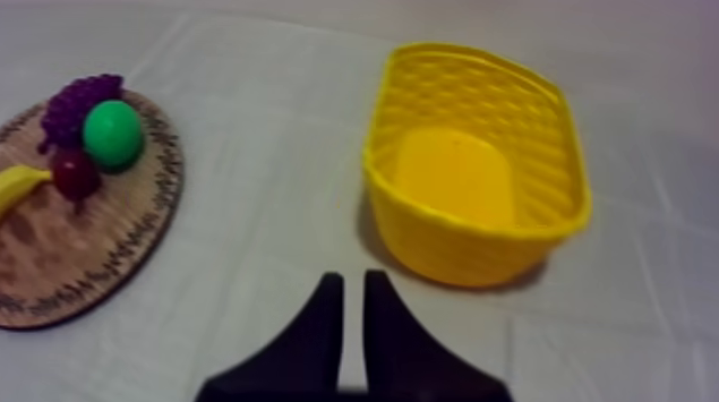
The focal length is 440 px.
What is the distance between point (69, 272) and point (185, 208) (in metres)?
0.13

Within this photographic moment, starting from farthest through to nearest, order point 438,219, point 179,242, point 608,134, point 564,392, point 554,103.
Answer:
point 608,134
point 554,103
point 179,242
point 564,392
point 438,219

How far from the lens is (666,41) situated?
492mm

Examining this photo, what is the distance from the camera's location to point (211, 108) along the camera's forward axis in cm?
46.9

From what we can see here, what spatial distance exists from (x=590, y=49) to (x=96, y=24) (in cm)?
74.7

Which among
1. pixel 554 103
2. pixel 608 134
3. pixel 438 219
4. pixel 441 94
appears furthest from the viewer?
pixel 608 134

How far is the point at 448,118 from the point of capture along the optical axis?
0.47 m

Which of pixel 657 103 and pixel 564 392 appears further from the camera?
pixel 657 103

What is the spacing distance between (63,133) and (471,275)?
422 mm

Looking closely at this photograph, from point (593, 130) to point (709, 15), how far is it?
0.27m

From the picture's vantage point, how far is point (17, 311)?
0.946 ft

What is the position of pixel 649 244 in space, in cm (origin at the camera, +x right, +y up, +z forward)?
(33.5, -4.9, 42.8)

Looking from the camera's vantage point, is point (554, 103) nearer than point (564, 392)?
No

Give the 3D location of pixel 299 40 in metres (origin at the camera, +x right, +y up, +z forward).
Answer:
(-0.082, 0.218, 0.567)

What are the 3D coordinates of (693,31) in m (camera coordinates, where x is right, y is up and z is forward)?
(0.479, 0.248, 0.465)

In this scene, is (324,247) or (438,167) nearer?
(324,247)

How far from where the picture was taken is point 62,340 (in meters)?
0.29

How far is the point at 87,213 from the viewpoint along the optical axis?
36.5 cm

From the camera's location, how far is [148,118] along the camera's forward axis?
1.424 feet

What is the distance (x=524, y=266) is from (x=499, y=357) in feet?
0.26

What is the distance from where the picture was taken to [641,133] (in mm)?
558

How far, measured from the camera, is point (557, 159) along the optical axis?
38.6 cm

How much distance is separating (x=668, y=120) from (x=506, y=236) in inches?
20.43
